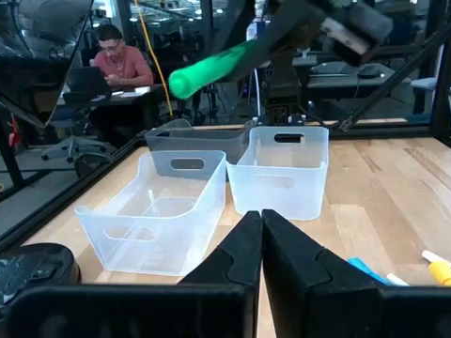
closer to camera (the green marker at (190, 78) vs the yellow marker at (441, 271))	The green marker.
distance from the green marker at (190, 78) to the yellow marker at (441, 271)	12in.
